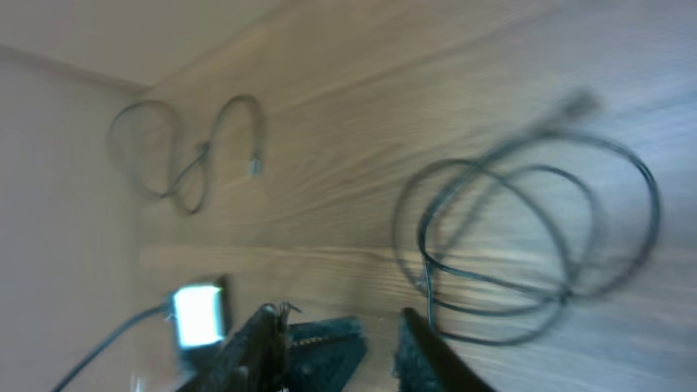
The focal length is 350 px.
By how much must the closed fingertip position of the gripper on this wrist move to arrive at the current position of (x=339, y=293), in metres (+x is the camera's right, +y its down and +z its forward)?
(-0.008, 0.094, 0.363)

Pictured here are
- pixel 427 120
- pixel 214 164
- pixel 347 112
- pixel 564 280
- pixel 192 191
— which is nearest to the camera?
pixel 564 280

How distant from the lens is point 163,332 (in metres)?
0.762

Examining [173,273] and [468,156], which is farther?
[173,273]

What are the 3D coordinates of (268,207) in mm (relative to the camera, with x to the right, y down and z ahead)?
(-120, 21, 554)

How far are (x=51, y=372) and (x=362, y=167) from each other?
2.610ft

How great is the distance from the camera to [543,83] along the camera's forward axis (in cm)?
31.7

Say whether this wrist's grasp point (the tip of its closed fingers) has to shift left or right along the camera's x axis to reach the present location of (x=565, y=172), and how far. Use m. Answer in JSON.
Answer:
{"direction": "right", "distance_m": 0.191}

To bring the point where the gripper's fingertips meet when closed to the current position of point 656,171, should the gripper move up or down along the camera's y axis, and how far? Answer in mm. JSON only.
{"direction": "up", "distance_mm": 52}

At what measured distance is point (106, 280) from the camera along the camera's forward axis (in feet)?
2.669

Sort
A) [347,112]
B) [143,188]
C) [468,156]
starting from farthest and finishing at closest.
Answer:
[143,188], [347,112], [468,156]

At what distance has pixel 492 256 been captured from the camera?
0.340 m

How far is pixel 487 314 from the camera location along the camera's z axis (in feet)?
1.121

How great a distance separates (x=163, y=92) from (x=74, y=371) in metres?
0.638

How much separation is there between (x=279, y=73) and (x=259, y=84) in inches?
1.90

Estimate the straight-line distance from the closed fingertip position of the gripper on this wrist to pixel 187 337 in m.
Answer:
0.186

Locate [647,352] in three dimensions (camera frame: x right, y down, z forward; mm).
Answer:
(230, 120, 266)

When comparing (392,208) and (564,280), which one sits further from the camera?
(392,208)

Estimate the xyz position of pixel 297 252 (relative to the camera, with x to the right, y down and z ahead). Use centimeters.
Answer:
(-6.8, 8.3, 50.9)

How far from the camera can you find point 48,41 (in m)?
0.665

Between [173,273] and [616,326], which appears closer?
[616,326]

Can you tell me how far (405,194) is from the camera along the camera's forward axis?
402 mm

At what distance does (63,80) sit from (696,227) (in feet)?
3.535

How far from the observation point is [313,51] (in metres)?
0.504

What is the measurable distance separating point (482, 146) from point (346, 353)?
0.233m

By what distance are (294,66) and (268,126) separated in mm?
101

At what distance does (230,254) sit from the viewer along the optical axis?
0.616 metres
